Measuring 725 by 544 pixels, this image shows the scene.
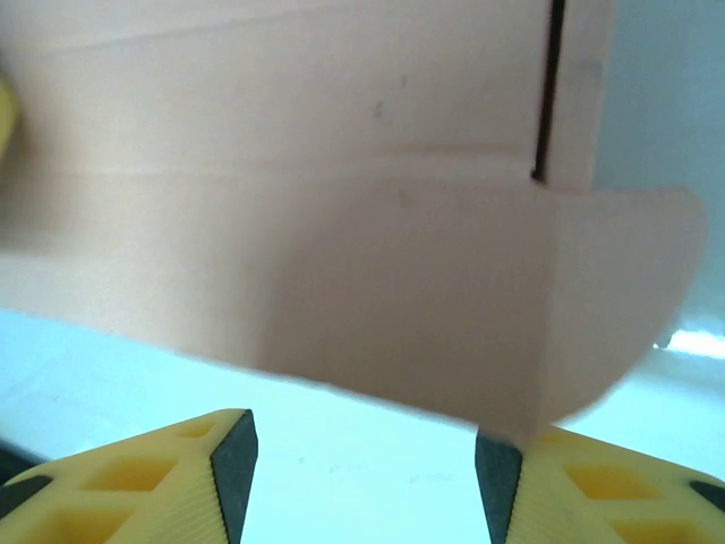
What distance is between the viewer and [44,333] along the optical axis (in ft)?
0.71

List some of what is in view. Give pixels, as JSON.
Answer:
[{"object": "dark slit", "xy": [546, 92]}]

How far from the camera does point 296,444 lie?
0.17 metres

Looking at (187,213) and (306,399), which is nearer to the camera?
(187,213)

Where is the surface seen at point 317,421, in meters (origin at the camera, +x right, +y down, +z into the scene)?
(-0.015, 0.052, 0.156)

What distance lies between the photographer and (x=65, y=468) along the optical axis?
0.07m

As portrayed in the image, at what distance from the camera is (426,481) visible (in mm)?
144

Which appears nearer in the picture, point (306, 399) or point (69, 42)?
point (69, 42)

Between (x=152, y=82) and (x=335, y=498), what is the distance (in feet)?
0.49

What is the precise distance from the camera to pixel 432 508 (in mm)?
147

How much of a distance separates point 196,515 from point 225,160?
0.182ft

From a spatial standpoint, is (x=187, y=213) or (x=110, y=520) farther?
(x=187, y=213)

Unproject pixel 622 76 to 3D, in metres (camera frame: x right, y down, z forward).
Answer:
(0.051, -0.038, 0.085)

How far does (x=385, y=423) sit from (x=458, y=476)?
1.08 inches

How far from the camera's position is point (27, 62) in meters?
0.09

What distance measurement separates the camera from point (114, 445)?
7.3 centimetres

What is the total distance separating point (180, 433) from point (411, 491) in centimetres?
9.7

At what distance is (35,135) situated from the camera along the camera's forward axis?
0.09 metres
